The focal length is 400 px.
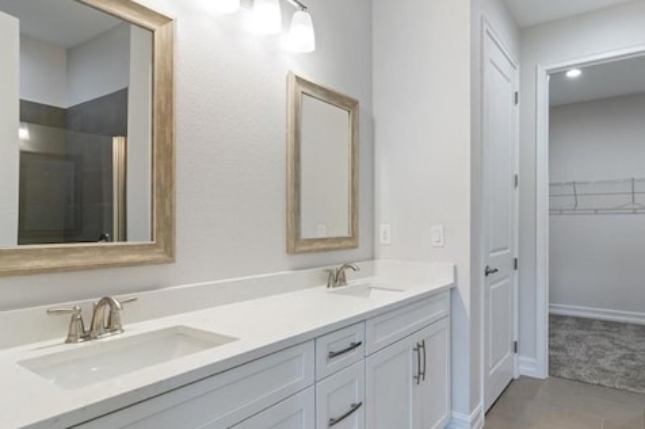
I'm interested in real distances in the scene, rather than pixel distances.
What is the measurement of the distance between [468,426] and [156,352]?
5.64ft

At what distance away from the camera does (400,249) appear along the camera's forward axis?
2392mm

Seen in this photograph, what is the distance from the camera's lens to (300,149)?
2.00 meters

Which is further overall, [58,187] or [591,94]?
[591,94]

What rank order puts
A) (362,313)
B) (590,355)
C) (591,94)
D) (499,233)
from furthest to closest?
(591,94), (590,355), (499,233), (362,313)

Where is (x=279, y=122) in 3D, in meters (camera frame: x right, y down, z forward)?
(-0.19, -0.43, 1.91)

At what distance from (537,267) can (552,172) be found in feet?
8.36

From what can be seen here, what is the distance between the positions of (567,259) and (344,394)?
4.55 meters

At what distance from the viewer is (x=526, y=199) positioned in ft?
9.92

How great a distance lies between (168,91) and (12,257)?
2.33 ft

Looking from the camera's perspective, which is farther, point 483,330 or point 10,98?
point 483,330

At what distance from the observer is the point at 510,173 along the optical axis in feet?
9.27

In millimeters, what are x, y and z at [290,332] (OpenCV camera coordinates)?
(-93, 356, 1197)

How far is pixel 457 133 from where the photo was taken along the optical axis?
7.18 ft

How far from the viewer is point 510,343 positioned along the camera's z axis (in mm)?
2829

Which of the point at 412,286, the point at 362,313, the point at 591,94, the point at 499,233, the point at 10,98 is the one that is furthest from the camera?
the point at 591,94

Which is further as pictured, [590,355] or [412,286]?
[590,355]

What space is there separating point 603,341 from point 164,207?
164 inches

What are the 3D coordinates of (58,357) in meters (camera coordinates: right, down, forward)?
(-0.68, 0.38, 1.07)

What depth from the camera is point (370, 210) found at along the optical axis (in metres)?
2.49

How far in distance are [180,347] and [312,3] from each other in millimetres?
1776

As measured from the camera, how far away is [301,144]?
202cm

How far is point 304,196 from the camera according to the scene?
6.65 feet
